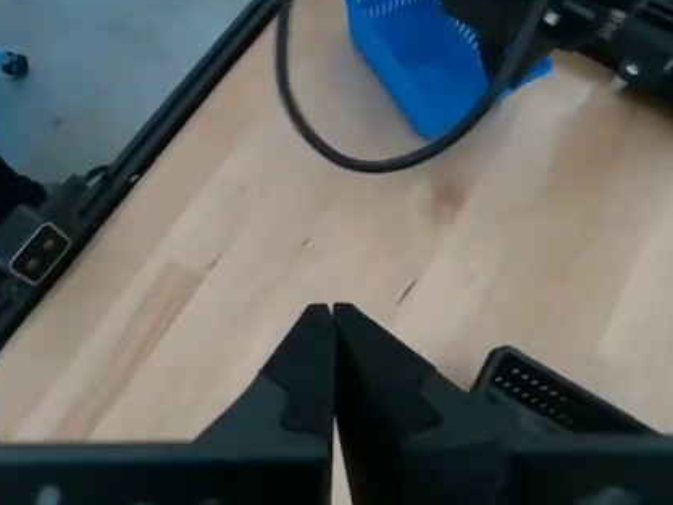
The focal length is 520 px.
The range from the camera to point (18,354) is 384 mm.
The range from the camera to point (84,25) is 1323 mm.
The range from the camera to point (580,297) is 431 mm.
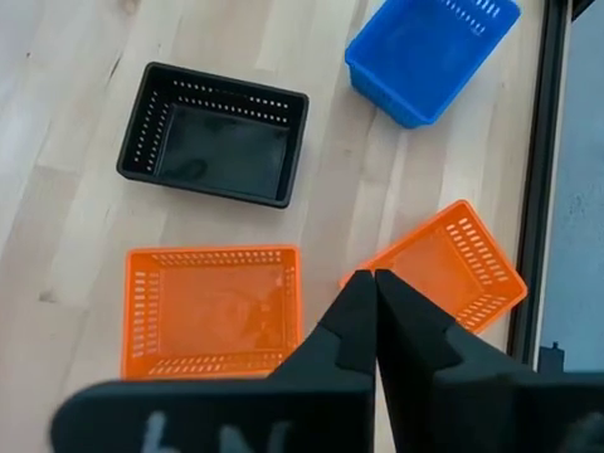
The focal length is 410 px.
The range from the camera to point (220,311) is 414 mm.
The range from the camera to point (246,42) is 483 mm.
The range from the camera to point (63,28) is 479 mm.
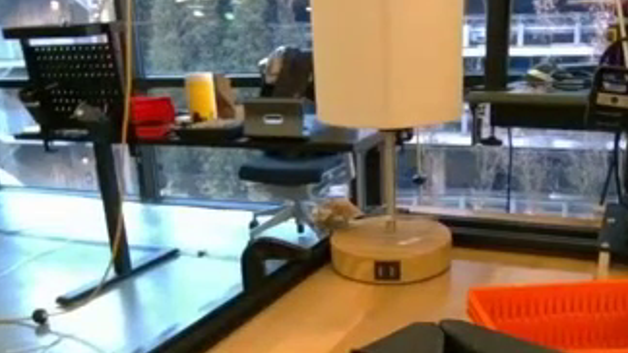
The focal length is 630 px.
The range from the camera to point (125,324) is 2457 mm.
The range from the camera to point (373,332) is 567 mm.
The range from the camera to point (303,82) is 3186 mm.
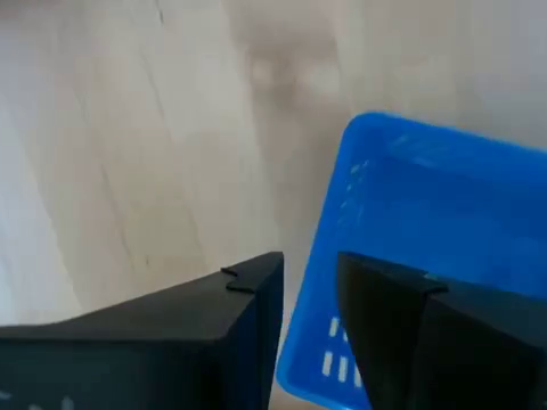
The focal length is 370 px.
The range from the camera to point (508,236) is 164 mm.
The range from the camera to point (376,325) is 73 mm.
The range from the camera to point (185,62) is 194 mm.
